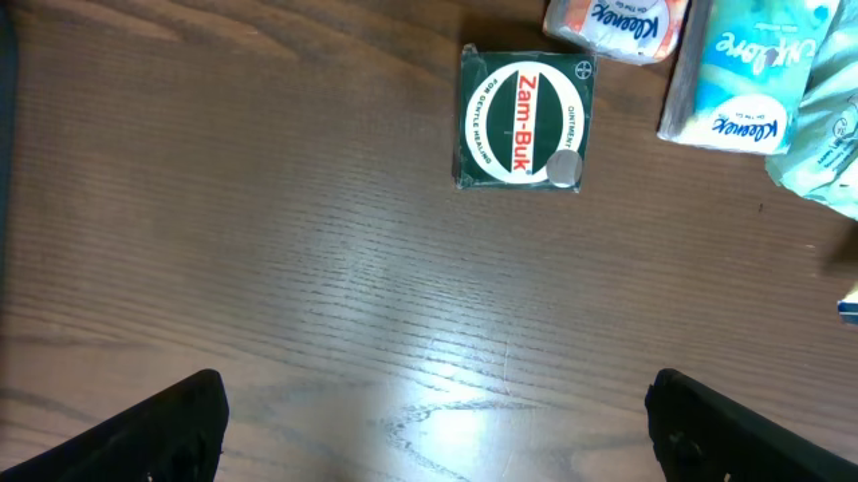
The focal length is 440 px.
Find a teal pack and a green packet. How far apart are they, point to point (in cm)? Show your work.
Teal pack: pixel (814, 172), depth ≈ 20.1 cm
Green packet: pixel (526, 107), depth ≈ 20.0 cm
Offset across the image ≈ 13.8 cm
Depth offset = 20.1 − 20.0 = 0.1 cm
Total distance = √(offset across the image² + depth offset²) = √(13.8² + 0.1²) = 13.8 cm
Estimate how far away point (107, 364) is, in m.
0.273
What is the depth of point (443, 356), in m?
0.263
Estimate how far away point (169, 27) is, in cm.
21.6
